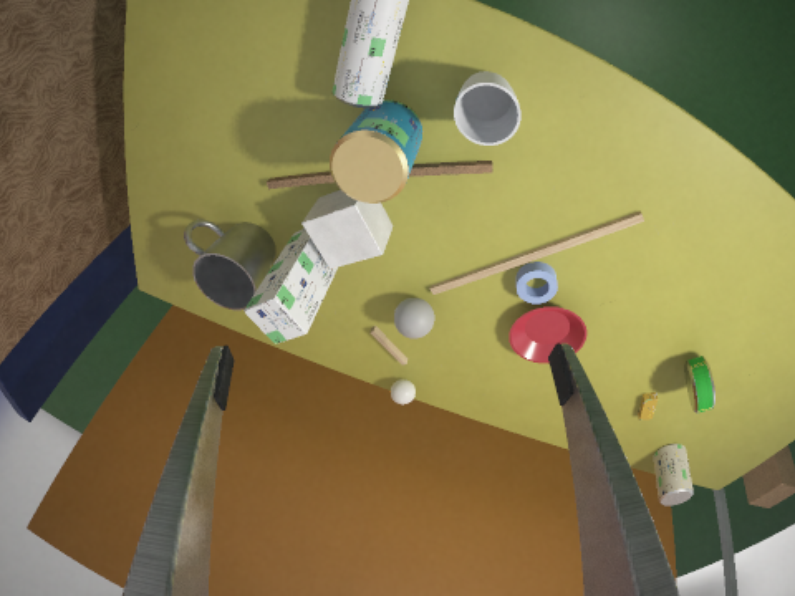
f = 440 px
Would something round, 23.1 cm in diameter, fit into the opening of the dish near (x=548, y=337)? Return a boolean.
False
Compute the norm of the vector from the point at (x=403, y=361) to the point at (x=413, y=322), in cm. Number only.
13.9
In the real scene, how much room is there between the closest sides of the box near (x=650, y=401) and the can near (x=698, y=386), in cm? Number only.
5.5
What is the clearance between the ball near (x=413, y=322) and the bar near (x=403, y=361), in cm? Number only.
5.7
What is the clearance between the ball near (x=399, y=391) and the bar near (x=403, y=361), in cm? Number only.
3.8
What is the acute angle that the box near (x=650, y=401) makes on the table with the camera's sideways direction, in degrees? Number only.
74
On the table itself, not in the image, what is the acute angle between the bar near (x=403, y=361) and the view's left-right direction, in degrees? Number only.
52
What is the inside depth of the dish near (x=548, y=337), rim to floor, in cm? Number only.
1.8
